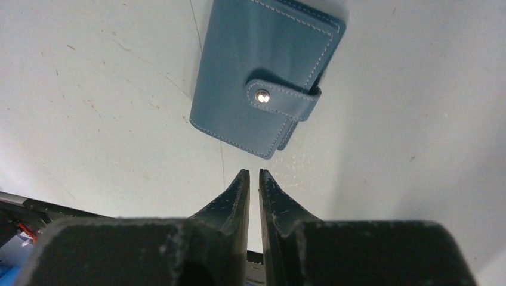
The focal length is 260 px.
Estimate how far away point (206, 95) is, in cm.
18.1
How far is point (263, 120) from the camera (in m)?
0.179
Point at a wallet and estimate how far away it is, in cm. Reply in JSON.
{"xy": [272, 38], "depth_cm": 14.6}
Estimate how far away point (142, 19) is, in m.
0.179
